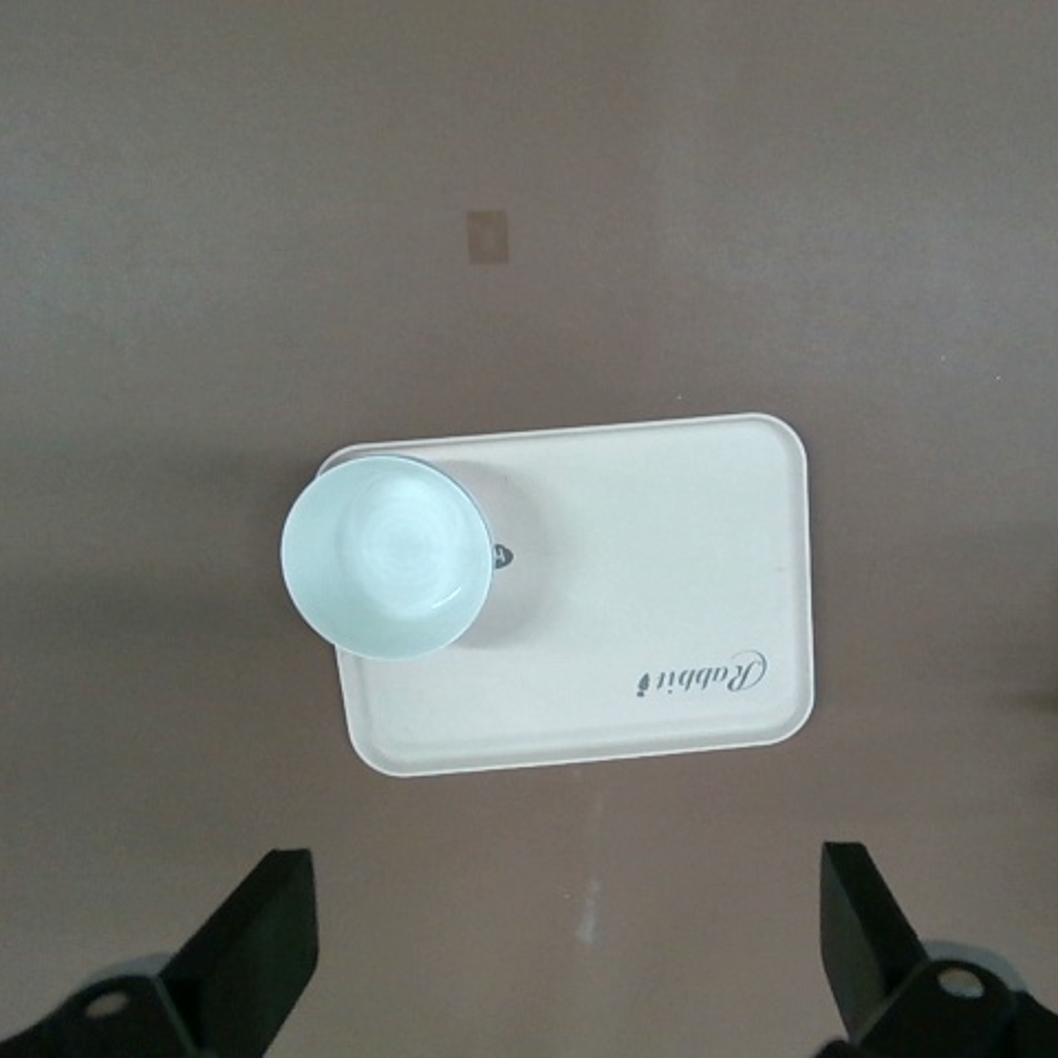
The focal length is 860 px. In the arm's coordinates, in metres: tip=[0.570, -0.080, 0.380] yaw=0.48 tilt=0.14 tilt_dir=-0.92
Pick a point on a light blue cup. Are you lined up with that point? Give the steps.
Light blue cup: at (386, 541)
Going straight down, the gripper lands at: (594, 500)
Gap right in the picture ≈ -0.128 m
Gap up in the picture ≈ -0.018 m
Picture right, in the arm's axes = (cos(yaw), sin(yaw)) = (cos(0.48), sin(0.48)) = (0.887, 0.462)
Picture up, in the arm's axes = (-sin(yaw), cos(yaw)) = (-0.462, 0.887)
Move = gap right · picture right + gap up · picture up = -0.128 · (0.887, 0.462) + (-0.018) · (-0.462, 0.887) = (-0.105, -0.075) m
New position = tip + move = (0.570, -0.080) + (-0.105, -0.075) = (0.465, -0.155) m
Length of the move = √((-0.105)² + (-0.075)²) = 0.129 m
Lined up (within 0.02 m)? 0.129 ≥ 0.02, so no
